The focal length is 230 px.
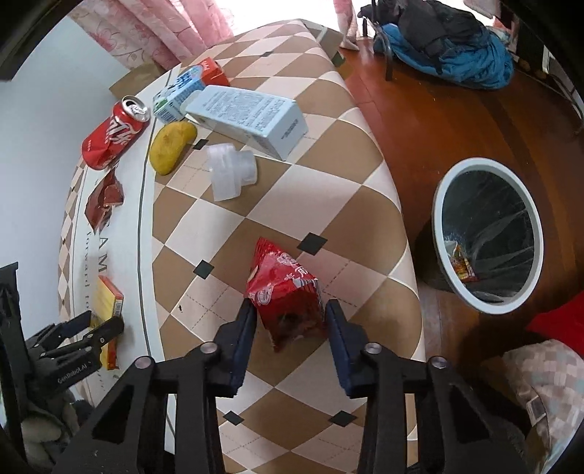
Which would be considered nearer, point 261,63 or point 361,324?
point 361,324

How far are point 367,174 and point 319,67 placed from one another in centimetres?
12.9

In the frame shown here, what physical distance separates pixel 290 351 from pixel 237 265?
6.6 cm

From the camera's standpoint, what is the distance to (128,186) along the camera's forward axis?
20.8 centimetres

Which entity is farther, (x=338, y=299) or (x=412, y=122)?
(x=412, y=122)

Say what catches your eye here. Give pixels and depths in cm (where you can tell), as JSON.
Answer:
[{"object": "yellow fruit", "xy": [171, 146], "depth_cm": 16.9}, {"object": "red snack bag", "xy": [286, 292], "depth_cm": 10.5}, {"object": "long pale box", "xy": [248, 119], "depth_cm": 12.8}, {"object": "clear plastic cup", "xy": [230, 170]}, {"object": "small carton", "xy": [183, 92], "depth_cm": 16.9}, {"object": "white trash bin", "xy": [487, 237]}]

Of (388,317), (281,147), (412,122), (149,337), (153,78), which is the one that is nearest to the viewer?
(388,317)

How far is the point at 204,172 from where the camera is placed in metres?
0.171

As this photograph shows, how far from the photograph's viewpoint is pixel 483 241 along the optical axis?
0.374m

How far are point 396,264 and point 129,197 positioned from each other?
10.47 inches

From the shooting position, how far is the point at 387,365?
0.066 metres

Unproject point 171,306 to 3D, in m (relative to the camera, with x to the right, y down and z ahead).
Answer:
(-0.095, 0.047, 0.159)

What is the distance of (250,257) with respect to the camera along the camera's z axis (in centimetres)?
14.6

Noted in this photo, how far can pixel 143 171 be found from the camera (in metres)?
0.202

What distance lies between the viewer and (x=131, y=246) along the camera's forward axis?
0.186 metres

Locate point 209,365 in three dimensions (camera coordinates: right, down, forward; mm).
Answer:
(-29, 43, 70)

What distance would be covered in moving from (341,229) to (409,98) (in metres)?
0.762

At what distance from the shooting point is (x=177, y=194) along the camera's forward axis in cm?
17.6
